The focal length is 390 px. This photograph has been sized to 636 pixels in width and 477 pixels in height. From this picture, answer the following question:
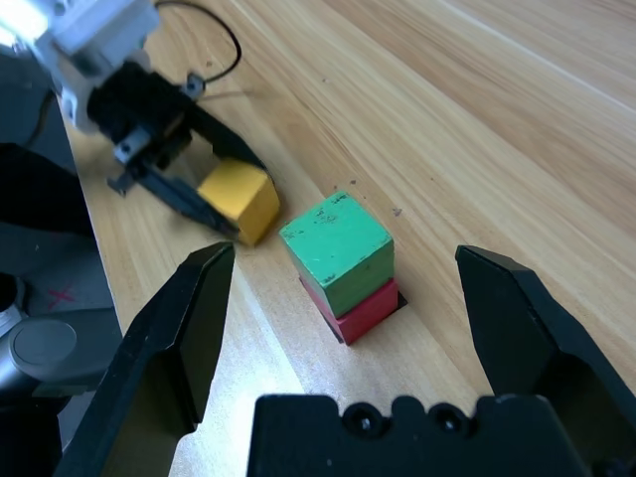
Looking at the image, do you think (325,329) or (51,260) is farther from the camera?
(51,260)

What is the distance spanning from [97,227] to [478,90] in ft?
1.110

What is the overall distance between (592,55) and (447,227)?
20.4cm

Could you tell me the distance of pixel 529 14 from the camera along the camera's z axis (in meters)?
0.359

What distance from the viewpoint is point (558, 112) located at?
0.295 meters

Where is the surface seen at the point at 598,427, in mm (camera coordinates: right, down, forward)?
(54, 36, 73)

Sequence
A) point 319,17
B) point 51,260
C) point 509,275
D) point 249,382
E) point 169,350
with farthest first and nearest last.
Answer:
point 51,260 > point 319,17 > point 249,382 > point 509,275 > point 169,350

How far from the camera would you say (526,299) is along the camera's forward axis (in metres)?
0.093

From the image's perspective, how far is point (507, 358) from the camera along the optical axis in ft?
0.319

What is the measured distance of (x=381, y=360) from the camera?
0.744 feet

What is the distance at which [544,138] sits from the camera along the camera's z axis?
0.286 meters

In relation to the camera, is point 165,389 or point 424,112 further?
point 424,112

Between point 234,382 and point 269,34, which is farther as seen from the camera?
point 269,34

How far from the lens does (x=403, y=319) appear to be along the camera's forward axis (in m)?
0.238

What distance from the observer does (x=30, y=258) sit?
3.888ft

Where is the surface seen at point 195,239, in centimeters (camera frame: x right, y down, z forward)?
(-9.0, 0.1, 30.0)

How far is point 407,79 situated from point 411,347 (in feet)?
0.791

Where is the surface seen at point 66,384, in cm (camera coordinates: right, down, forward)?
(-23.5, 13.8, 36.8)

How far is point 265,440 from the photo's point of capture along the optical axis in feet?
0.189

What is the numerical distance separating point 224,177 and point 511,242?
0.196 meters

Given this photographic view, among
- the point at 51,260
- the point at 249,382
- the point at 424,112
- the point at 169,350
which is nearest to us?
the point at 169,350

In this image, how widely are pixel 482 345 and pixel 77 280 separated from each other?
1.232 meters

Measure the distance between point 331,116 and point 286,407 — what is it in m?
0.313
